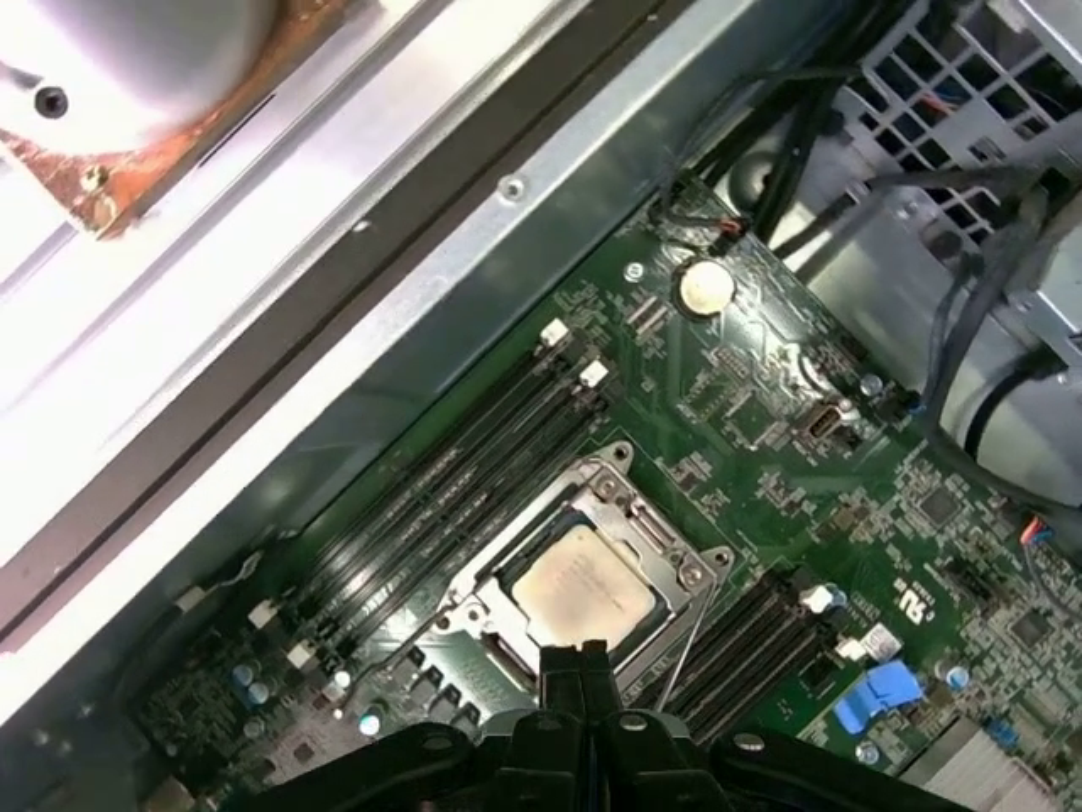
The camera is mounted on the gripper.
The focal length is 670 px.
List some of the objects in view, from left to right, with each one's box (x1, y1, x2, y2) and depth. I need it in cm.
1. copper heatsink: [0, 0, 353, 237]; 27.2 cm
2. green motherboard: [134, 213, 1082, 809]; 25.7 cm
3. black memory slot: [304, 357, 571, 611]; 25.6 cm
4. black memory slot: [326, 381, 571, 617]; 25.6 cm
5. black cable: [773, 166, 1041, 261]; 22.3 cm
6. black cable: [923, 255, 981, 398]; 20.1 cm
7. black cable: [964, 347, 1067, 460]; 26.5 cm

